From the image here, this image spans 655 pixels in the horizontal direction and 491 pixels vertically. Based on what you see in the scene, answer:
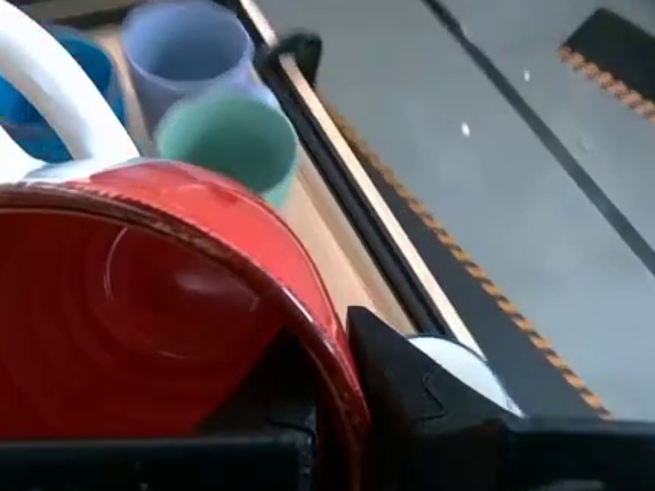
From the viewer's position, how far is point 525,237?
5.202ft

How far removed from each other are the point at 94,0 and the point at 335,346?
23.32 inches

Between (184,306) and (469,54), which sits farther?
(469,54)

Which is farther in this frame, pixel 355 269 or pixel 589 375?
pixel 589 375

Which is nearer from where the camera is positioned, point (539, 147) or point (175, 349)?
point (175, 349)

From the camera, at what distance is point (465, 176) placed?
1.644m

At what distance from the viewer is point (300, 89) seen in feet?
1.675

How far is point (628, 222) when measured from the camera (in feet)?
5.619

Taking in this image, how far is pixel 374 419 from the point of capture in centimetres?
7.3

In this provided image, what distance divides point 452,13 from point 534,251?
1.088 metres

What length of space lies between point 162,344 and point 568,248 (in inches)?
66.02

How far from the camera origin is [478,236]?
1.540 m

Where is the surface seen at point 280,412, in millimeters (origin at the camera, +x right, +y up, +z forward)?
(-6, -21, 62)

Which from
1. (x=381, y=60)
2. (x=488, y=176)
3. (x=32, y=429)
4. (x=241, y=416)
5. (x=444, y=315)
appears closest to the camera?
(x=241, y=416)

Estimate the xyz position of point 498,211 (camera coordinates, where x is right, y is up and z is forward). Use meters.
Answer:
(0.530, 0.105, 1.607)

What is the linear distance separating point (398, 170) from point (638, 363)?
871 mm

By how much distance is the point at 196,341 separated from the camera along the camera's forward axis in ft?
0.423

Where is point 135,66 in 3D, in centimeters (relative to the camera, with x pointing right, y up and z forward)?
(-13.0, 12.1, 32.5)

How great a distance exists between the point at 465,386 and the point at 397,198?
1470 millimetres

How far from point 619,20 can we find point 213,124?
2.523 m

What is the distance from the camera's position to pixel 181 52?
37.8 cm

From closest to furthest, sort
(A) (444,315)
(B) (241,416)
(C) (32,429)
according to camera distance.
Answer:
(B) (241,416), (C) (32,429), (A) (444,315)

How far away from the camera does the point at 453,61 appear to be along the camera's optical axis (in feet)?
6.269
